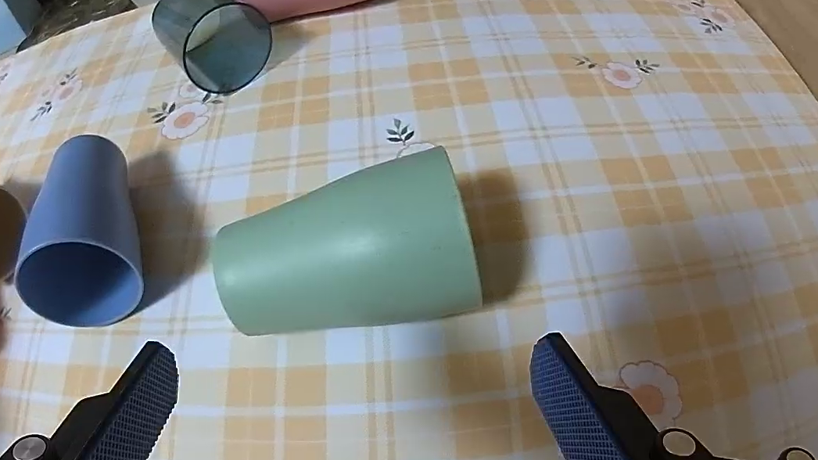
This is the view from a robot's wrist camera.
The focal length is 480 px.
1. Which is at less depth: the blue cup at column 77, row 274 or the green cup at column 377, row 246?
The green cup
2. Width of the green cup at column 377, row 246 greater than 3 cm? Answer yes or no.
Yes
